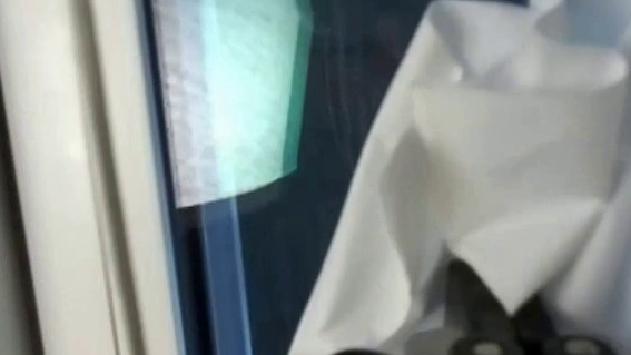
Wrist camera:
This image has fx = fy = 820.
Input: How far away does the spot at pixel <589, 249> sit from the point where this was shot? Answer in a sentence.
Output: Relative to the camera, the spot at pixel <589, 249> sits at a depth of 14.6 cm.
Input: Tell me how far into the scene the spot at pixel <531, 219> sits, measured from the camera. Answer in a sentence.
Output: From the viewpoint of this photo, the spot at pixel <531, 219> is 14.8 cm away.
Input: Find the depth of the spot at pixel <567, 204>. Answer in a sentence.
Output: The depth of the spot at pixel <567, 204> is 14.7 cm.
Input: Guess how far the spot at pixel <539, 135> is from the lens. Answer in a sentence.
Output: The image puts the spot at pixel <539, 135> at a depth of 14.3 cm.
